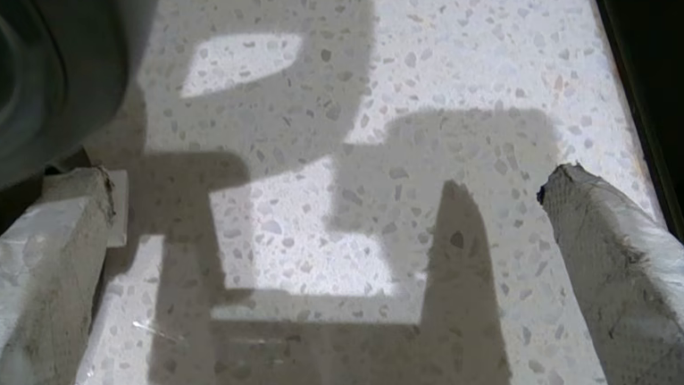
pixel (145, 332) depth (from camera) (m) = 0.157
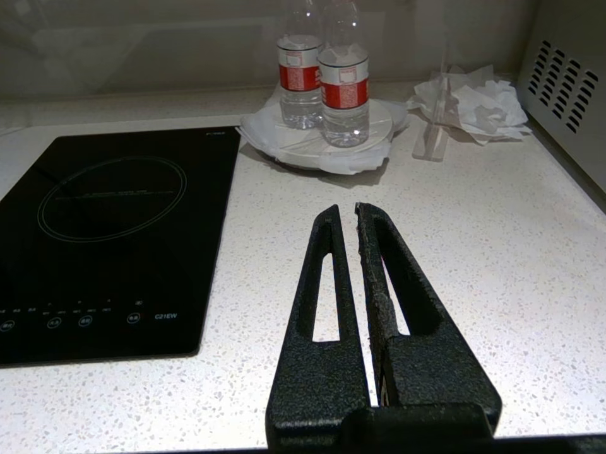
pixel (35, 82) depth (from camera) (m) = 0.699
